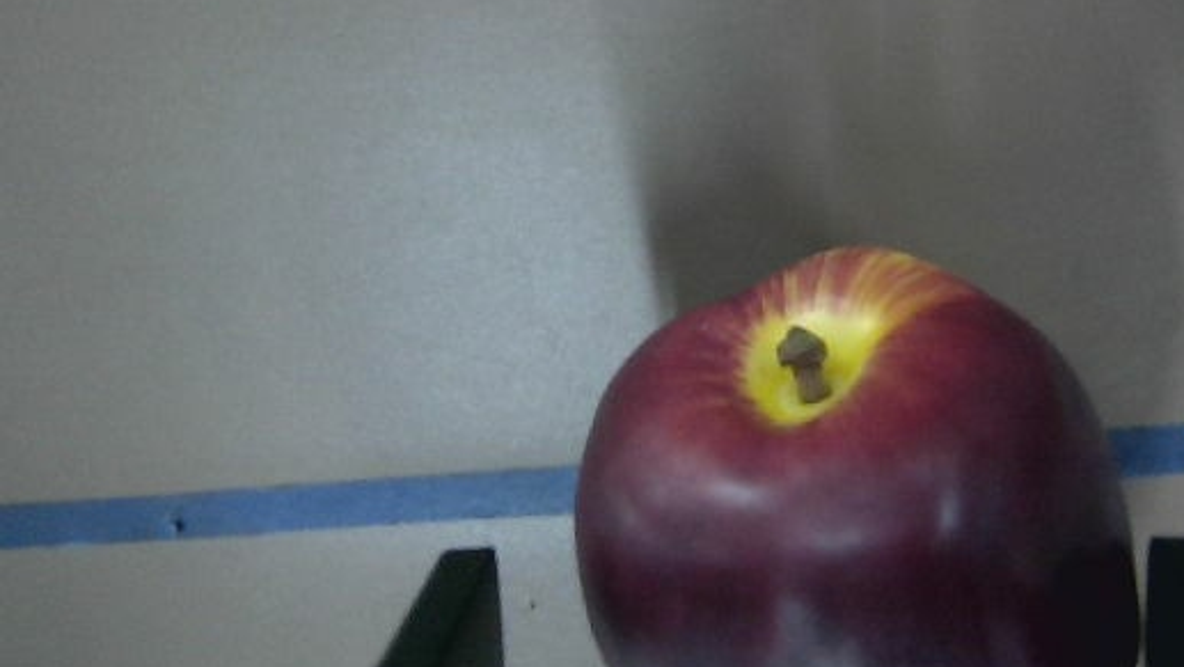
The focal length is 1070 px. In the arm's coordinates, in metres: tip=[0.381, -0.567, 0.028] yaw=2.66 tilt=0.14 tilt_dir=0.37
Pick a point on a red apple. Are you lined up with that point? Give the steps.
Red apple: pixel (853, 526)
Where the gripper would land: (819, 467)
Offset right in the image ≈ 0.005 m
Offset up in the image ≈ 0.026 m (as if seen from straight overhead; perspective puts the point's pixel below the landing spot)
Image right, in the arm's axes = (cos(yaw), sin(yaw)) = (cos(2.66), sin(2.66)) = (-0.886, 0.463)
Image up, in the arm's axes = (-sin(yaw), cos(yaw)) = (-0.463, -0.886)
Move = offset right × image right + offset up × image up = 0.005 × (-0.886, 0.463) + 0.026 × (-0.463, -0.886) = (-0.016, -0.021) m
New position = tip + move = (0.381, -0.567) + (-0.016, -0.021) = (0.365, -0.588) m
Distance to move = √((-0.016)² + (-0.021)²) = 0.026 m
Lined up (within 0.02 m)? 0.026 ≥ 0.02, so no
